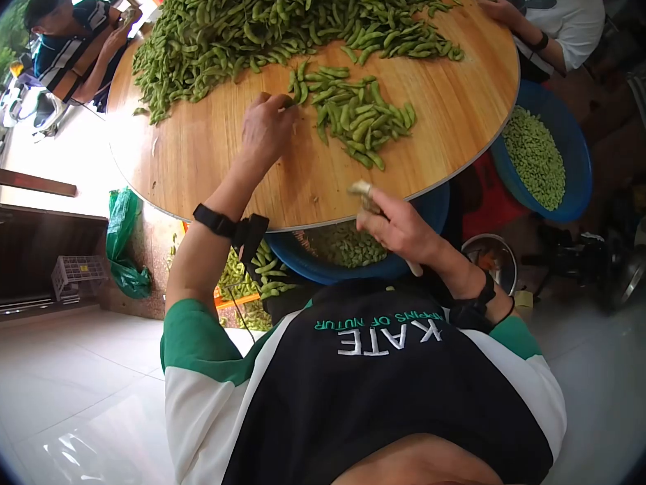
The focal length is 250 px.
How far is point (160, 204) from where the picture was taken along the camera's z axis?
0.42m

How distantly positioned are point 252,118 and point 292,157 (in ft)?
0.33

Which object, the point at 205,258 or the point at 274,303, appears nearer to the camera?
the point at 205,258

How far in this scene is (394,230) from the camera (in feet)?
0.95

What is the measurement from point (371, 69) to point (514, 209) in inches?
28.01

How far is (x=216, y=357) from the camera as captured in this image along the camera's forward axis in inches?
8.72

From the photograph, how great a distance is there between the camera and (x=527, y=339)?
0.25m

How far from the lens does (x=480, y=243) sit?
1.06 meters

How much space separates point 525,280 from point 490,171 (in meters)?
0.84

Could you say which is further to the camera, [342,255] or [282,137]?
[342,255]

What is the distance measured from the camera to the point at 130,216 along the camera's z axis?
51.50 inches

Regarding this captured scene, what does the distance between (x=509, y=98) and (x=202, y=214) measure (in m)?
0.60

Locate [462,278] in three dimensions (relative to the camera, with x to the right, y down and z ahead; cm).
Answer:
(18.6, 4.9, 29.9)

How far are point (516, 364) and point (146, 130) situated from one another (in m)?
0.76

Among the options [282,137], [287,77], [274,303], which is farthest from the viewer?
[274,303]

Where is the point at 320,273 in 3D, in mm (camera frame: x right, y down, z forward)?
(-5, 63, 513)

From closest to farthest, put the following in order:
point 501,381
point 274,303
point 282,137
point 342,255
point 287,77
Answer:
1. point 501,381
2. point 282,137
3. point 287,77
4. point 274,303
5. point 342,255

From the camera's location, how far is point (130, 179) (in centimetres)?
43.6

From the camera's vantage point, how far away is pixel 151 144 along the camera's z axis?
1.405 ft

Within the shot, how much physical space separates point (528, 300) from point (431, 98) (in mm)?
1179

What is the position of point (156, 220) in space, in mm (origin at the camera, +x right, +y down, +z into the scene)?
(-1051, -135, 1345)

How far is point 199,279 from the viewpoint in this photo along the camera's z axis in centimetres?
29.4
